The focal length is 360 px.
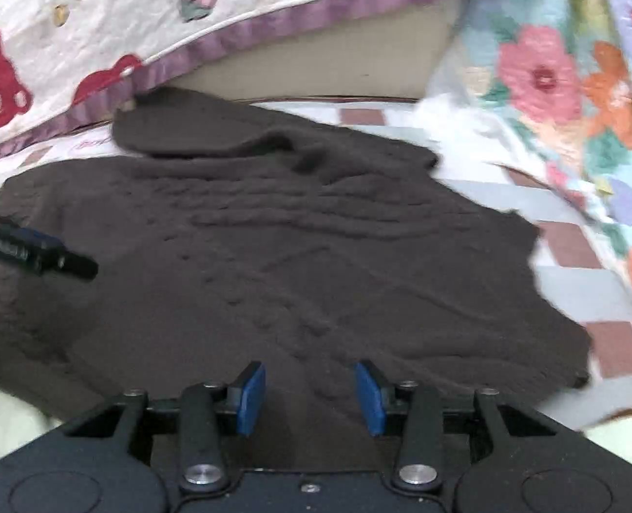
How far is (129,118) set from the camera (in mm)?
545

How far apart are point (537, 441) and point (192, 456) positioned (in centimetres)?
7.1

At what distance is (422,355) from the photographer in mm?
208

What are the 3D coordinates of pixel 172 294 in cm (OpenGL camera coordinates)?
(-10.2, -2.6, -24.4)

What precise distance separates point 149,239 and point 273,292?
13.4 cm

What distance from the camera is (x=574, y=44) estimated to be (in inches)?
14.65

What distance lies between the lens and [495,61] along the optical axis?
0.448 m

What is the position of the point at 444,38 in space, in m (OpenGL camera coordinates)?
(0.203, 0.349, -0.477)

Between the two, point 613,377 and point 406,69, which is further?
point 406,69

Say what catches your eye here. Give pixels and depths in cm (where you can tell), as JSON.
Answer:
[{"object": "sheet", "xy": [573, 286], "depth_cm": 26.9}, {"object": "floral quilt", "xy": [607, 96]}]

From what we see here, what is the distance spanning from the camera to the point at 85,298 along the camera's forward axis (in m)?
0.244

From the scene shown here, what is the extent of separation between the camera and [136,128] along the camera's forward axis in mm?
507

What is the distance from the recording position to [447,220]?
299 millimetres

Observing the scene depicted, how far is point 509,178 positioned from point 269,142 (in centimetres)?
28.5

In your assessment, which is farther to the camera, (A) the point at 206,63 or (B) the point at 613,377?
(A) the point at 206,63

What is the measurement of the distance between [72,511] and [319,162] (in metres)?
0.351

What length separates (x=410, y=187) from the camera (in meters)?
0.331
